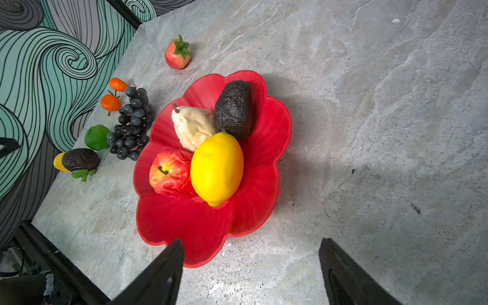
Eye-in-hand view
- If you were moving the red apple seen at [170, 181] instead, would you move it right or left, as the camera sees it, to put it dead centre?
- right
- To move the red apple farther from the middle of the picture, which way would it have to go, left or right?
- left
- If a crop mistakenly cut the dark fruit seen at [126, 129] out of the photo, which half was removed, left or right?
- left
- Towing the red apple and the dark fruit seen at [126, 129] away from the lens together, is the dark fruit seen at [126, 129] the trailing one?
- no
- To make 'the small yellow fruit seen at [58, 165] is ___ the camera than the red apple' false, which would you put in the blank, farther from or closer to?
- closer to
